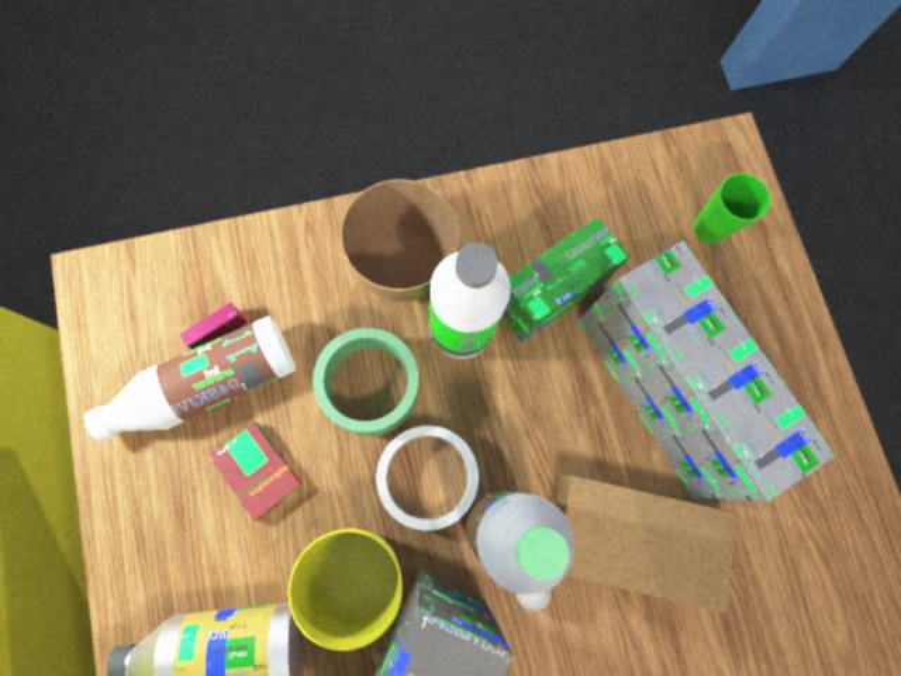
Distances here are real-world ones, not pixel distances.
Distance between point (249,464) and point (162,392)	9.9 cm
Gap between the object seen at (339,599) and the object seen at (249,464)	5.2 cm
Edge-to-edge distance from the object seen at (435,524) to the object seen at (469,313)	7.1 cm
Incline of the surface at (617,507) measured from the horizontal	0 degrees
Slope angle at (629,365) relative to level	90 degrees
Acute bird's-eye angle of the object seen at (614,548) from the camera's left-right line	13 degrees
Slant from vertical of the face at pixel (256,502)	90 degrees
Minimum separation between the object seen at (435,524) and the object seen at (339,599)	2.0 cm
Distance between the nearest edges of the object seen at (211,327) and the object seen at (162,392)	0.5 cm
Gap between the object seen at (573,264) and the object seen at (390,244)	4.9 cm
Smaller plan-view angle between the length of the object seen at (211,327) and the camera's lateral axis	36 degrees
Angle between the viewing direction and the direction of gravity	13 degrees
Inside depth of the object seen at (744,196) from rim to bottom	7.3 cm
